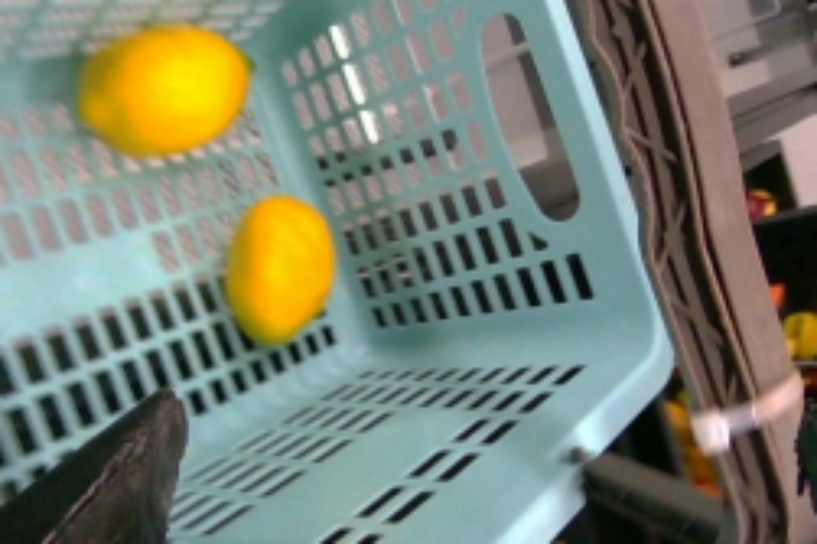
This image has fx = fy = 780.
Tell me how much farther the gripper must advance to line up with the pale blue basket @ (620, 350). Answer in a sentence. The gripper's remaining advance to be level with the pale blue basket @ (620, 350) is 0.225 metres.
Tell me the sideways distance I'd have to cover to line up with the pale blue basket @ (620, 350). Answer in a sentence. The lateral shift required before the jaws line up with the pale blue basket @ (620, 350) is 0.086 metres to the right.
